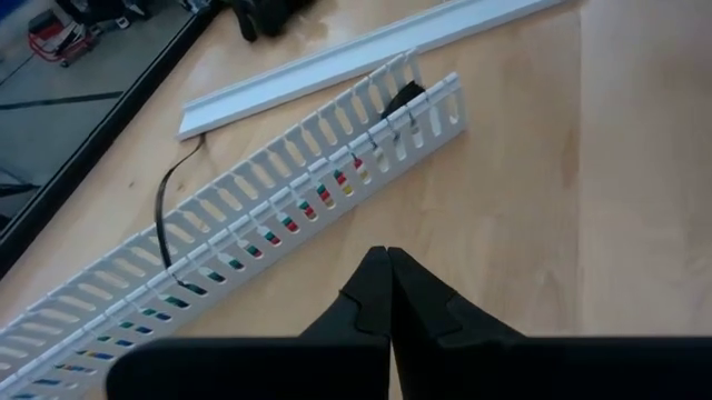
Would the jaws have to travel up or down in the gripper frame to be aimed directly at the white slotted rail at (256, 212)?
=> down
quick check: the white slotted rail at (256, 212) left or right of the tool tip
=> left
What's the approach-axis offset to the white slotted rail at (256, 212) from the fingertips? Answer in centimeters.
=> 9.6 centimeters
